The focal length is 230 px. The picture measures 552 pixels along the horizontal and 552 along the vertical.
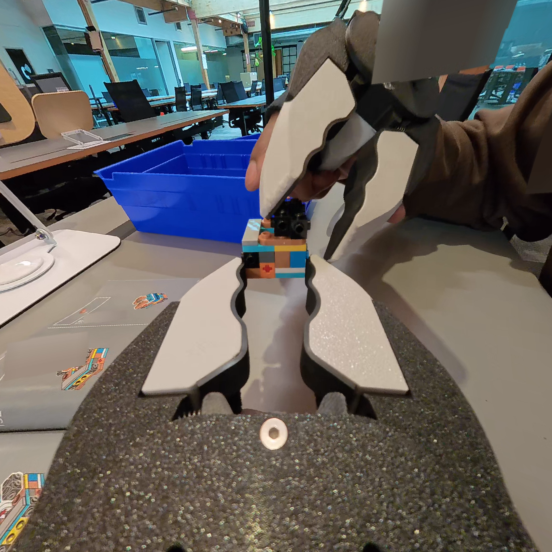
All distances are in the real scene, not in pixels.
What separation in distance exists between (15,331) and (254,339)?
10.25 inches

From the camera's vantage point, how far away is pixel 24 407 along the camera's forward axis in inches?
6.36

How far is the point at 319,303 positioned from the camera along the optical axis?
92mm

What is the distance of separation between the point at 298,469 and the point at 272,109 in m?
0.154

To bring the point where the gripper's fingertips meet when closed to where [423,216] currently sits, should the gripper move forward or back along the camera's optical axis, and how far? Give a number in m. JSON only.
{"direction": "forward", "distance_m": 0.240}

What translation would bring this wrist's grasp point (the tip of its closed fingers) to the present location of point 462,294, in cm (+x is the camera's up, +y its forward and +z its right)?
(-2.9, 10.7, 20.3)

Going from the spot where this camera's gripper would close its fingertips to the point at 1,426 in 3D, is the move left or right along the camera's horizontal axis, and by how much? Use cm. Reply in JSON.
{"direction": "left", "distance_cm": 19.2}

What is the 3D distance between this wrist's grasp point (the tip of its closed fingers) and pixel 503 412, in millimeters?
195

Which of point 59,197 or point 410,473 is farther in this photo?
point 59,197

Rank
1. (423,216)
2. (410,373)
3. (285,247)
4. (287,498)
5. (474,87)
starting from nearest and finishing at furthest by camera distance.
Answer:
(287,498)
(410,373)
(285,247)
(423,216)
(474,87)

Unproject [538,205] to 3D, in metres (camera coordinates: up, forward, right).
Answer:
(0.081, 0.265, 0.301)

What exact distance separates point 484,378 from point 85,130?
7.514 ft

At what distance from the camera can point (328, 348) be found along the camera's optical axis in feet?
0.241

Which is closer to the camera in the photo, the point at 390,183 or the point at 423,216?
the point at 390,183

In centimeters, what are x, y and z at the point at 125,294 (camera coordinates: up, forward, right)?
(-2.2, 27.6, -17.9)

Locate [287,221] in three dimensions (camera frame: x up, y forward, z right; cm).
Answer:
(2.6, 11.0, 0.6)

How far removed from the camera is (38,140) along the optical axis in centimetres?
178.8

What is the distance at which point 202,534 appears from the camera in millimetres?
38

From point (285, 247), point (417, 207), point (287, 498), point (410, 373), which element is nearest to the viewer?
point (287, 498)

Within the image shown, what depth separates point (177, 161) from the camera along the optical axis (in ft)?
1.556

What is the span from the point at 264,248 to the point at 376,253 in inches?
9.73

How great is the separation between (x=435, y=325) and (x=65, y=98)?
2126 millimetres

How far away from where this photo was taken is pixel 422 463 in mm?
45

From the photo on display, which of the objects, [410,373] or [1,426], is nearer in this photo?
[410,373]

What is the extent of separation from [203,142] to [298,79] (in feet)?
1.381

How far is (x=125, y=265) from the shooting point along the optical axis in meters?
0.329

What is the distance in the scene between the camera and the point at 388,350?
0.239ft
